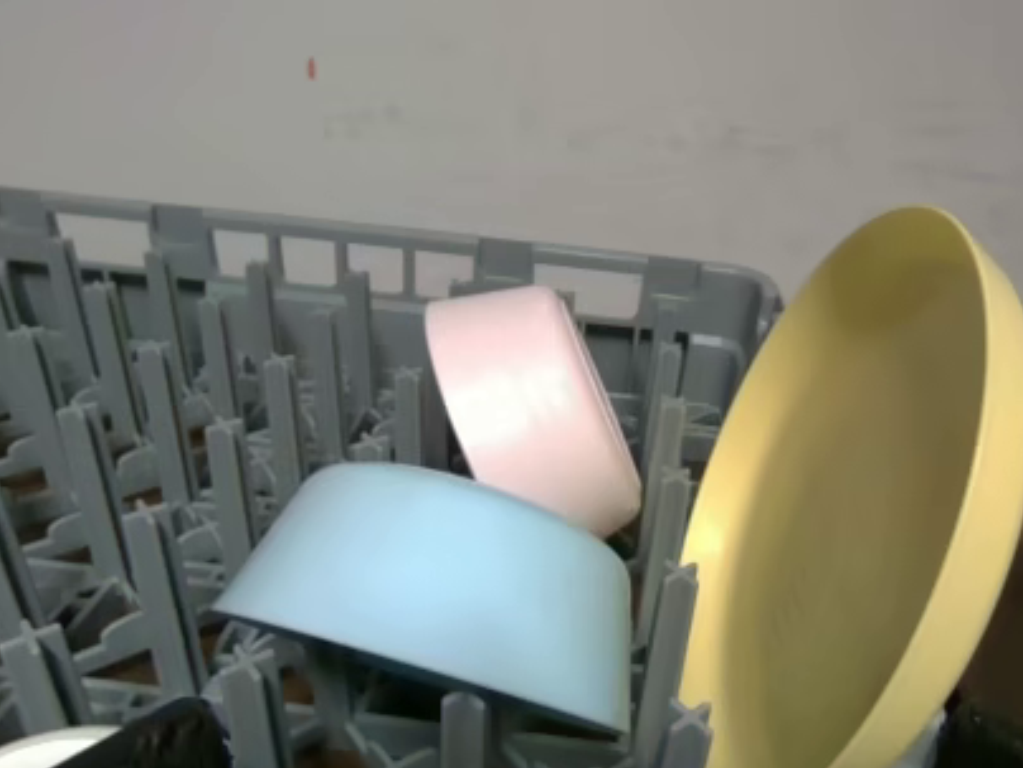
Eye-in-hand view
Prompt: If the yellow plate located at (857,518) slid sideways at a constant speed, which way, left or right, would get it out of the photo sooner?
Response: Right

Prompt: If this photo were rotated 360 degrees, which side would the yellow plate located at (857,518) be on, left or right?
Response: Right

